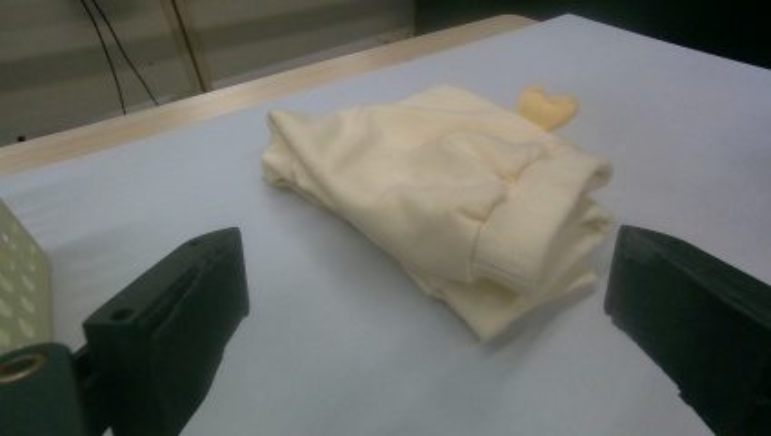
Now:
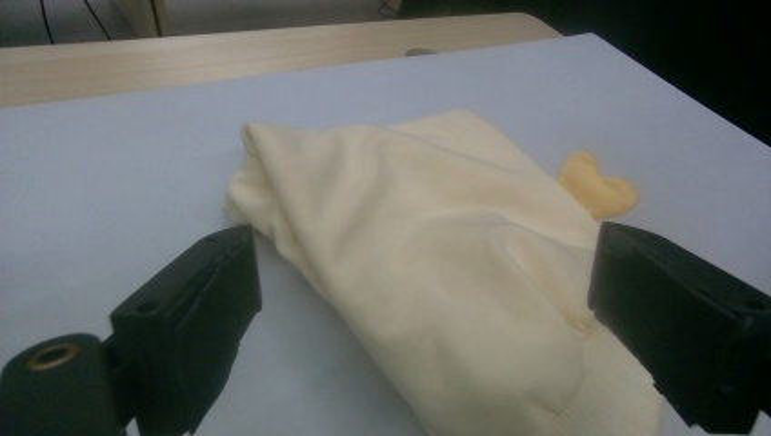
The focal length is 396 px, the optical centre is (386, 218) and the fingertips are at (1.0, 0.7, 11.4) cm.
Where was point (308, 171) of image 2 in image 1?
[315, 133]
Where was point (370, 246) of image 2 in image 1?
[361, 167]
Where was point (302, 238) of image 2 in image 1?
[312, 169]
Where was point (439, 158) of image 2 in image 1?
[416, 114]
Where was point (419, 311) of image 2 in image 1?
[390, 188]
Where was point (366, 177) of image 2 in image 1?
[358, 132]
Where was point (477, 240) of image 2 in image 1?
[435, 146]
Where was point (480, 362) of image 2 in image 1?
[428, 200]
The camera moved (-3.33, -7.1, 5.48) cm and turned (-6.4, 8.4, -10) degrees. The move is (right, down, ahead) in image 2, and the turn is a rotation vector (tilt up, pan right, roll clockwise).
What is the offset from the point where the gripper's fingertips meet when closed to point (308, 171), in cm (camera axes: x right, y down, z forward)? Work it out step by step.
In image 1: (315, 133)
Lens distortion: small
Without the rotation = (315, 133) rotated by (6.4, -8.4, 10) degrees = (271, 64)
Disparity in y = 64 - 171 = -107 px
Pixels from centre = 64 - 218 = -154 px
Depth = (focal length · move down - pixels from centre · move ahead) / disparity = (396 · (-7.1) - (-154) · 5.48) / (-107) = (-2811.6 - (-843.92)) / (-107) = -1967.68 / (-107) = 18.4 cm
Right of the camera = (x - centre x) · depth / focal length = (308 - 386) · 18.4 / 396 = -3.6 cm
Down from the camera = (y - centre y) · depth / focal length = (171 - 218) · 18.4 / 396 = -2.2 cm
From the fingertips = (right, down, depth) - fingertips = (-3.6, -2.2, 18.4) - (1.0, 0.7, 11.4) = (-4.6, -2.9, 7.0) cm
If I closed now, would that point be between the fingertips? no
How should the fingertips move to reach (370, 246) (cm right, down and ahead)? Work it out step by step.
In image 1: (361, 167)
Lens distortion: small
Without the rotation = (361, 167) rotated by (6.4, -8.4, 10) degrees = (314, 111)
Disparity in y = 111 - 246 = -135 px
Pixels from centre = 111 - 218 = -107 px
Depth = (focal length · move down - pixels from centre · move ahead) / disparity = (396 · (-7.1) - (-107) · 5.48) / (-135) = (-2811.6 - (-586.36)) / (-135) = -2225.24 / (-135) = 16.5 cm
Right of the camera = (x - centre x) · depth / focal length = (370 - 386) · 16.5 / 396 = -0.7 cm
Down from the camera = (y - centre y) · depth / focal length = (246 - 218) · 16.5 / 396 = 1.2 cm
From the fingertips = (right, down, depth) - fingertips = (-0.7, 1.2, 16.5) - (1.0, 0.7, 11.4) = (-1.7, 0.5, 5.1) cm
If I closed now, would that point be between the fingertips? no
